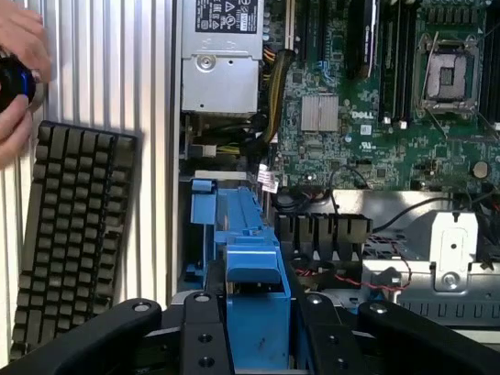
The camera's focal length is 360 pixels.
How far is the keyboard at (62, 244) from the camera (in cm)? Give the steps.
Actual size ≈ 11.8 cm
Endpoints: (26, 240), (119, 252)
Size in the image = √((119 − 26)² + (252 − 240)²) = 94 px
Distance = focal length × actual size ÷ size in the image = 360 × 11.8 ÷ 94 = 45.2 cm
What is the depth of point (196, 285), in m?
0.36
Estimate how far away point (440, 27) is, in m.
0.44
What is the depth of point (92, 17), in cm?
46.6
